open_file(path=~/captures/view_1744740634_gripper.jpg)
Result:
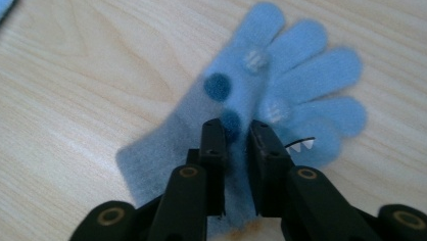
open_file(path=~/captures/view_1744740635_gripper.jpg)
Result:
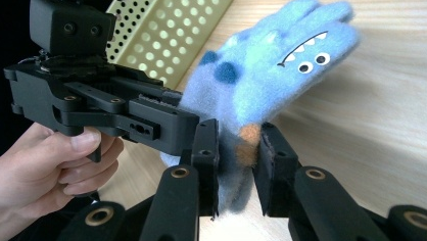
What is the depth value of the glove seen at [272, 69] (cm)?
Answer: 9.4
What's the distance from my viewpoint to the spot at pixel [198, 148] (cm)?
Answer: 7.5
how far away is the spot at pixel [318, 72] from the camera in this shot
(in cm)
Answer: 8.5
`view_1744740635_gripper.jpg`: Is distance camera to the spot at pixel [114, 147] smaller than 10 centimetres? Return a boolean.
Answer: false
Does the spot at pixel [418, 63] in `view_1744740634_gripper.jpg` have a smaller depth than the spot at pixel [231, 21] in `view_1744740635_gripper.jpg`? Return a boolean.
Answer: true
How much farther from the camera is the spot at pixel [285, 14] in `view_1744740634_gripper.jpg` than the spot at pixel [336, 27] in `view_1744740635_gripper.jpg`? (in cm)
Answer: 3.3
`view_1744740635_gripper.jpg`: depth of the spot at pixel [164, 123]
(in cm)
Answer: 12.2
